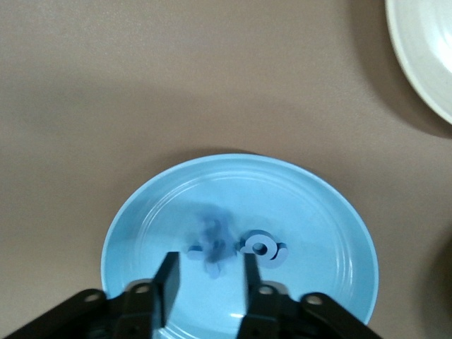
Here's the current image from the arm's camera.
* **the blurred blue letter near (x=212, y=244) depth value:** 206 millimetres.
* **jaw tips to the plate near (x=155, y=212) forward along the tool axis:** 37 millimetres.
* **lateral move to align with the plate near (x=155, y=212):** Left: 42 millimetres.
* **the blurred blue letter near (x=212, y=244) vertical offset from gripper line, gripper frame:** Up: 4 millimetres.
